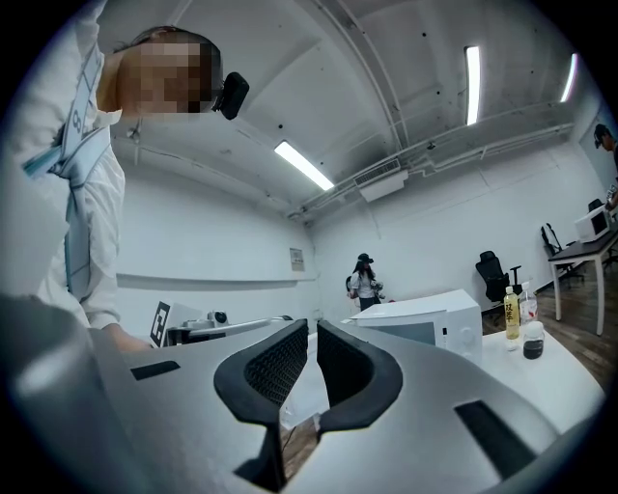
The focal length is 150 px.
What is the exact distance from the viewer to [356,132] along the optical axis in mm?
2030

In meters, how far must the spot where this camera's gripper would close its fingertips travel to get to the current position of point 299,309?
3.242

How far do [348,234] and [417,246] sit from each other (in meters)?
1.569

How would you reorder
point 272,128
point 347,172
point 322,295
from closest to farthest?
1. point 272,128
2. point 347,172
3. point 322,295

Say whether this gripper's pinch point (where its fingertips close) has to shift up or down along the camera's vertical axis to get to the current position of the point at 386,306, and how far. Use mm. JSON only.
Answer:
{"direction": "down", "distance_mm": 225}

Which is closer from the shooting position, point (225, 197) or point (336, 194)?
point (225, 197)

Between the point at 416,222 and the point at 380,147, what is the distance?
65.66 inches

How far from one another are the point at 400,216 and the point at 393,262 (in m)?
1.009

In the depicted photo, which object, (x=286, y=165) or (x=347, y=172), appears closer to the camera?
(x=286, y=165)

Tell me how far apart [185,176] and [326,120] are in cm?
243.3

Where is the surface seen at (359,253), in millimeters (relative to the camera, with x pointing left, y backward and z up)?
(-1133, -3239, -129)

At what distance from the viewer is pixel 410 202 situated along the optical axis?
8.843ft

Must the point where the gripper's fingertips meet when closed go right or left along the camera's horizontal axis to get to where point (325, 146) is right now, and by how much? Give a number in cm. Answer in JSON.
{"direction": "right", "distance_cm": 27.9}

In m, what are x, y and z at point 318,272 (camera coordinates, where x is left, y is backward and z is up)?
(-0.210, -3.819, -0.662)

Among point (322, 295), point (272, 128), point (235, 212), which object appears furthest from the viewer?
point (322, 295)

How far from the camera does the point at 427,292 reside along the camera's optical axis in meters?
2.308

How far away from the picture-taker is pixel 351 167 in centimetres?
278.7

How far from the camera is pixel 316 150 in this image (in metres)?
2.299

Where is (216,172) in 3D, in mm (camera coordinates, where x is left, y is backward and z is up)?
(1450, -1888, 1173)

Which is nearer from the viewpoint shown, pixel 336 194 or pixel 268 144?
pixel 268 144

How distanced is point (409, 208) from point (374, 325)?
3.128 meters

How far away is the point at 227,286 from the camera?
2086 mm

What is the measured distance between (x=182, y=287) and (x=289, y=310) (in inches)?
77.53

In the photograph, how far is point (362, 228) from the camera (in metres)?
3.280

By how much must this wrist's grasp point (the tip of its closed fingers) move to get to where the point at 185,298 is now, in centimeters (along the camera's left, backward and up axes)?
(168.7, -146.4, -64.3)

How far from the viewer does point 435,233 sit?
7.676 ft

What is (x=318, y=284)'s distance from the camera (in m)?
3.771
